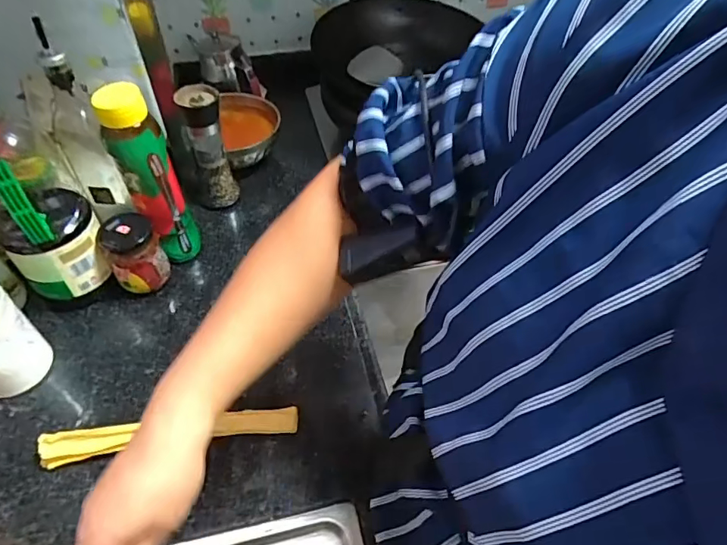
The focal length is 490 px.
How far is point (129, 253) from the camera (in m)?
0.622
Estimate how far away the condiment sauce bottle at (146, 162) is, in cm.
63.8
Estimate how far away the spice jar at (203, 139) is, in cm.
74.3
